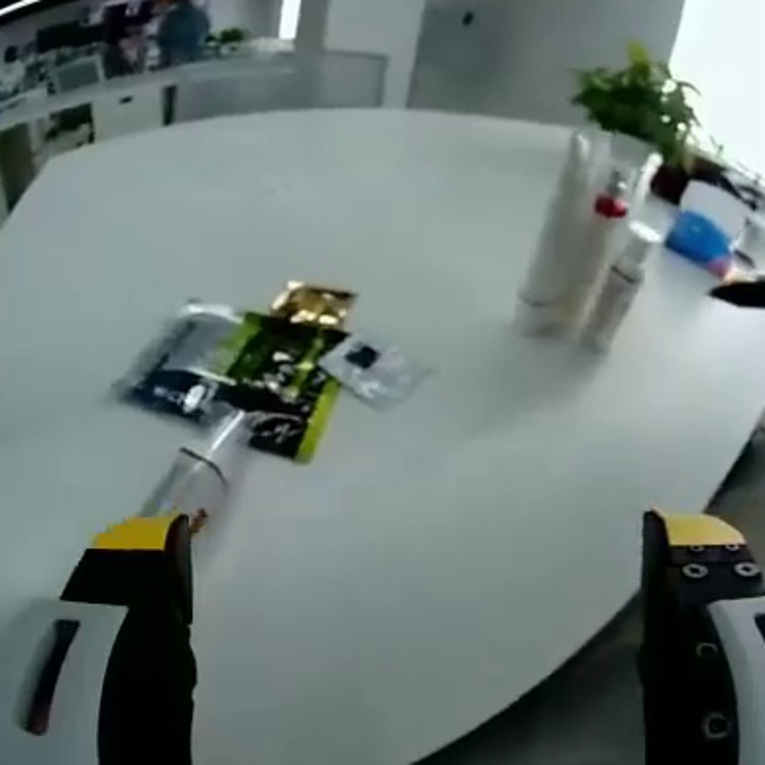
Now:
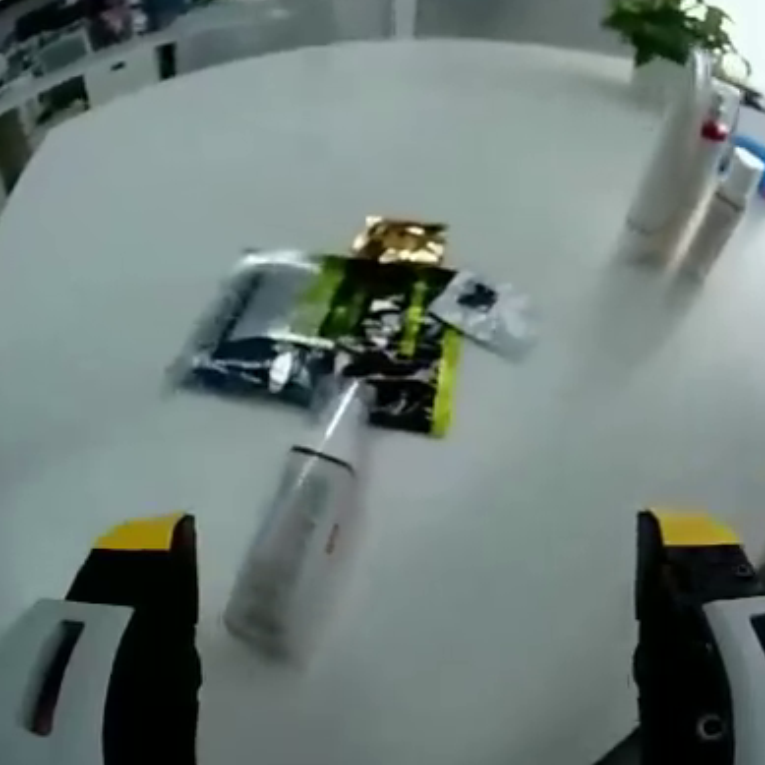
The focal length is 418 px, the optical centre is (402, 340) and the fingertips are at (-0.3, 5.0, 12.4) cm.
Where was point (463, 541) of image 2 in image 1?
[305, 547]
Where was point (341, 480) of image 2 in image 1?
[212, 485]
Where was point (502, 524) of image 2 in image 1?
[341, 538]
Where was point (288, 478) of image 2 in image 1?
[172, 478]
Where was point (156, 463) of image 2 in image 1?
[92, 455]
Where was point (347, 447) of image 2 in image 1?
[225, 461]
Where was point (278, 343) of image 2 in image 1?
[195, 377]
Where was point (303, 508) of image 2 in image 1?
[179, 496]
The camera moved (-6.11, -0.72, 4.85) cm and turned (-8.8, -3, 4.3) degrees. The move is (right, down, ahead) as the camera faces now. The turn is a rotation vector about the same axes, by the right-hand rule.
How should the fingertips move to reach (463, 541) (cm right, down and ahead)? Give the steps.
Match in image 1: (305, 547)
Lens distortion: too large to triangulate
Estimated depth ≈ 16.8 cm
Right of the camera ≈ 2.7 cm
Down from the camera ≈ 8.9 cm
Offset = (right, down, depth) - fingertips = (2.7, 8.9, 16.8) - (-0.3, 5.0, 12.4) = (3.0, 3.9, 4.4) cm
Between the fingers? no
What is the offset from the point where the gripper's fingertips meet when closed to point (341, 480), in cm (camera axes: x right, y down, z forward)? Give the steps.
Match in image 1: (212, 485)
Lens distortion: too large to triangulate
Estimated depth ≈ 16.1 cm
Right of the camera ≈ -2.5 cm
Down from the camera ≈ 5.7 cm
Offset = (right, down, depth) - fingertips = (-2.5, 5.7, 16.1) - (-0.3, 5.0, 12.4) = (-2.2, 0.7, 3.7) cm
Between the fingers? no
